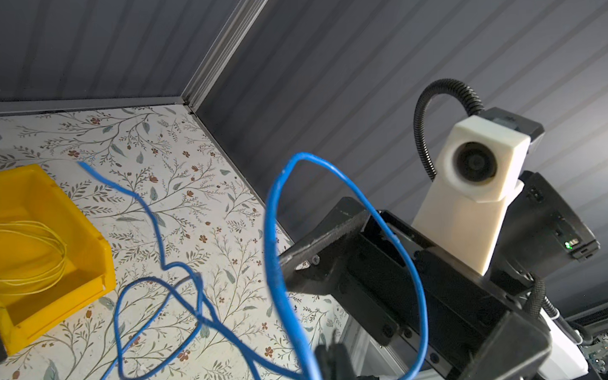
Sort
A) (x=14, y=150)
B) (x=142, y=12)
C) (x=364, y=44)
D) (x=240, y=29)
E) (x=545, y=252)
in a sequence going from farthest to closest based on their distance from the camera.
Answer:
(x=240, y=29), (x=364, y=44), (x=142, y=12), (x=14, y=150), (x=545, y=252)

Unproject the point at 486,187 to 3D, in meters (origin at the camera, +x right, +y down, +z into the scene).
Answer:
(0.093, -0.001, 0.137)

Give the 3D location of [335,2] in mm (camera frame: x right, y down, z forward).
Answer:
(73, -386, 637)

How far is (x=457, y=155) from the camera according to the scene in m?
0.146

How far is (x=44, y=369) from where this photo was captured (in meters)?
0.368

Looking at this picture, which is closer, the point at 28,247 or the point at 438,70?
the point at 28,247

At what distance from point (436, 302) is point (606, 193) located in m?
0.628

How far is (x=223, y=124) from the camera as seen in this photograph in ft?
2.827

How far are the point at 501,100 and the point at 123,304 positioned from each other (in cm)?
75.4

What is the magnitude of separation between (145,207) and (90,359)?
0.792 feet

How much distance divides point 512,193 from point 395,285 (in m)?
0.085

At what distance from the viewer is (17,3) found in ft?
1.429

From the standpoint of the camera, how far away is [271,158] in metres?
0.822

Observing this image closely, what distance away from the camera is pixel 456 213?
16.1cm

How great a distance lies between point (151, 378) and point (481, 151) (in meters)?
0.501

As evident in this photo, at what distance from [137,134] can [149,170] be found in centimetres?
8.9

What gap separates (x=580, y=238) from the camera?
0.175 metres

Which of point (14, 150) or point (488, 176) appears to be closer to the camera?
point (488, 176)

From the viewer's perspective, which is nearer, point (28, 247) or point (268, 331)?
point (28, 247)

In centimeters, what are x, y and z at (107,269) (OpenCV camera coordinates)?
(-26.8, 10.4, 42.0)

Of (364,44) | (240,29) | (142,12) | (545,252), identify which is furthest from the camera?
(240,29)

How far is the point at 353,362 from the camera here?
2.281ft

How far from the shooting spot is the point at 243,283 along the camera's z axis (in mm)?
616
